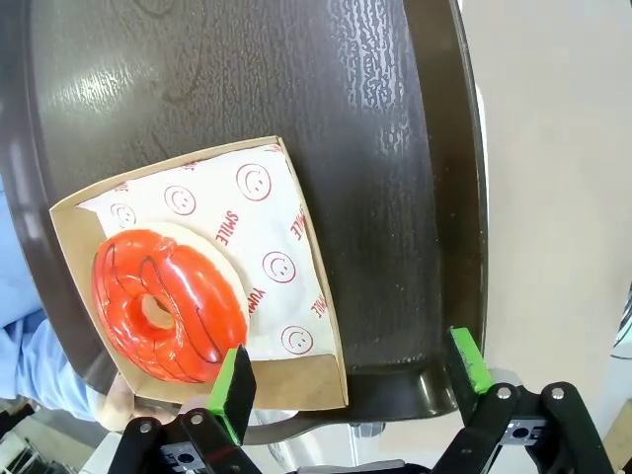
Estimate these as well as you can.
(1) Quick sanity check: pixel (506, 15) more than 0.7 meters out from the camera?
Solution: No.
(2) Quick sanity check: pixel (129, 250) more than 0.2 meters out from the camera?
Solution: No.
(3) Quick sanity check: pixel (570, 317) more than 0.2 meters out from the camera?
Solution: Yes.
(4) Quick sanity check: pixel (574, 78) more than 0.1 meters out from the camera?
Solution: Yes.
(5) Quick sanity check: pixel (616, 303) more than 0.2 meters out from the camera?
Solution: Yes.
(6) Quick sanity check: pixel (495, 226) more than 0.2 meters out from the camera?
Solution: Yes.
